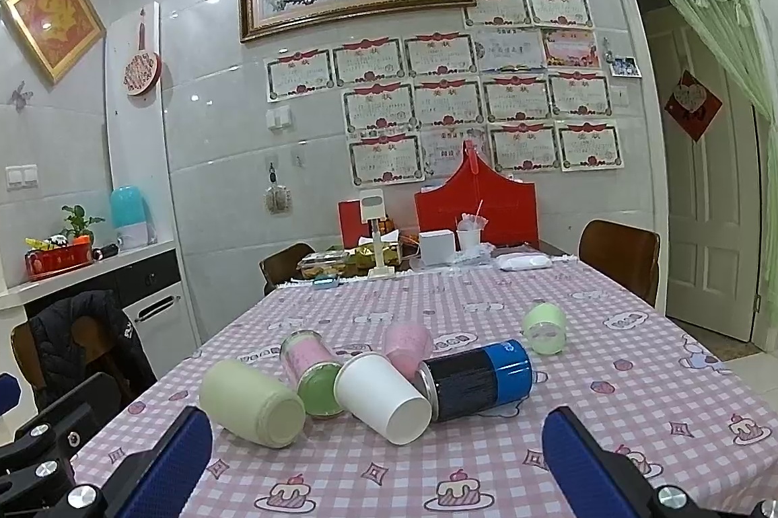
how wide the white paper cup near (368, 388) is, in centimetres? 5.8 centimetres.
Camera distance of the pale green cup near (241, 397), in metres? 0.389 metres.
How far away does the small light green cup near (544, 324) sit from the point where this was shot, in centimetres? 51.7 centimetres.
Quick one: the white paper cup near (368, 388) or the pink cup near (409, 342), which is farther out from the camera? The pink cup.
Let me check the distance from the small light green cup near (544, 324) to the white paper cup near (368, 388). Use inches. 10.3 inches.
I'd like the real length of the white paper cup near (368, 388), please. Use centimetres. 10.5 centimetres.
